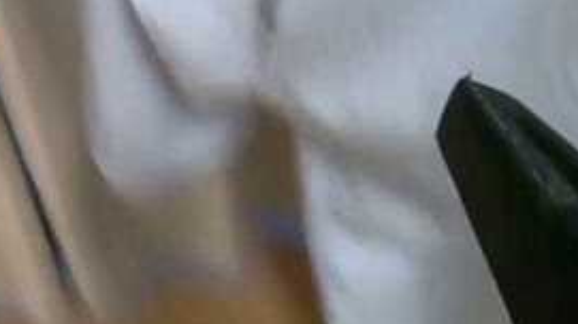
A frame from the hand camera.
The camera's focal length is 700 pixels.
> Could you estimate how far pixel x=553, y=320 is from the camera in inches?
6.2 in
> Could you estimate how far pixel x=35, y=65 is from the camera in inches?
25.4 in
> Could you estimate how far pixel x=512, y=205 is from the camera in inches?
6.8 in
